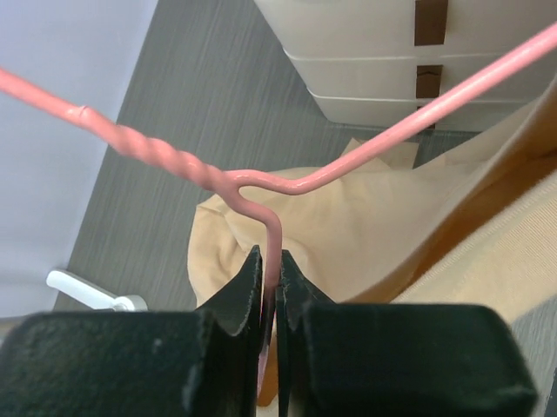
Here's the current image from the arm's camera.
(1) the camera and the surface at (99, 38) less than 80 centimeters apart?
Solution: yes
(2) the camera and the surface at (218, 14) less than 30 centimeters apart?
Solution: no
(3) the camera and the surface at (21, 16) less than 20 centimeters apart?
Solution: no
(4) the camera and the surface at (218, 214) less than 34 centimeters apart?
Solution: no
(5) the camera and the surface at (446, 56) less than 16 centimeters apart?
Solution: no
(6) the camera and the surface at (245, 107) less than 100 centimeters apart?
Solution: yes
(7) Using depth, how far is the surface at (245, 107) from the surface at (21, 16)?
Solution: 33.1 centimeters
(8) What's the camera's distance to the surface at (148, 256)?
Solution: 54.4 centimeters
